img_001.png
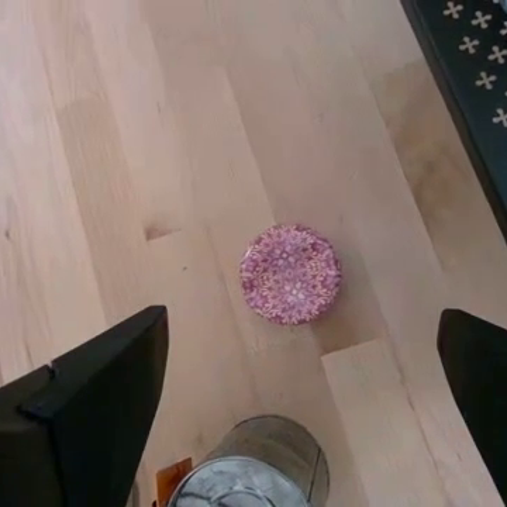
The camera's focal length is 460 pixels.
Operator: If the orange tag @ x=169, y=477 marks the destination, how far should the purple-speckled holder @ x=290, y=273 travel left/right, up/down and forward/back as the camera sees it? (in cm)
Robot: 6.5 to the left, then 10.5 down, then 3.8 back
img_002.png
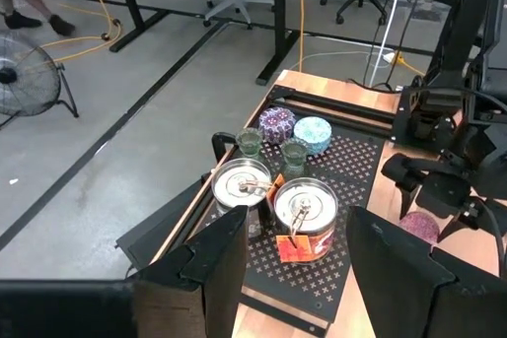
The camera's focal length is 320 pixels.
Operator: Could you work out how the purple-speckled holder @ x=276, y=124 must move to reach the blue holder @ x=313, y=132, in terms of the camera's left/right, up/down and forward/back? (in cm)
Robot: 5.9 to the right, then 1.7 down, then 1.6 back
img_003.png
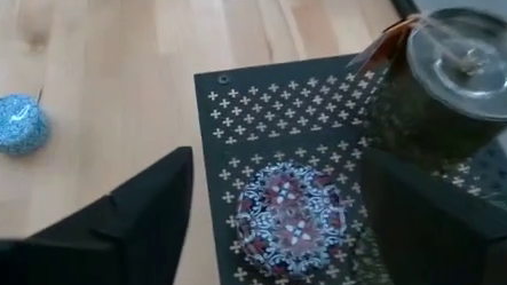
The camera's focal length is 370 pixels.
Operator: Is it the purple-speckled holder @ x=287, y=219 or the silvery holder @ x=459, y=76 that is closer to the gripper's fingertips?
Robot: purple-speckled holder
